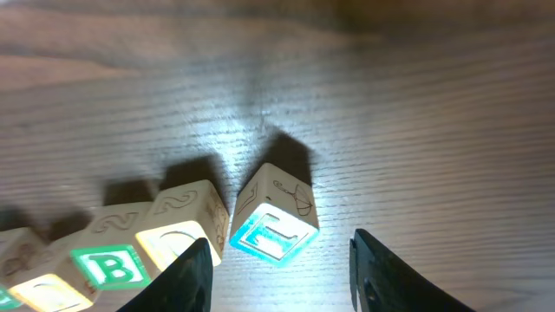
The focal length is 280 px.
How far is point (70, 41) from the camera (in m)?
0.112
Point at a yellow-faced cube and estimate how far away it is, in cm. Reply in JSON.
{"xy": [187, 217], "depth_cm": 12.2}
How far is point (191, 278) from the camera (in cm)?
7.4
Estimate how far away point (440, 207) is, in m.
0.153
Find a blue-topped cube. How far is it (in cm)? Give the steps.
Pixel: (274, 225)
Edges: (257, 256), (296, 178)
Size in the image = √((296 - 257)² + (256 - 178)²) = 87 px
Physical size ≈ 4.1 cm
Depth = focal length · physical size / size in the image = 280 · 4.1 / 87 = 13.2 cm
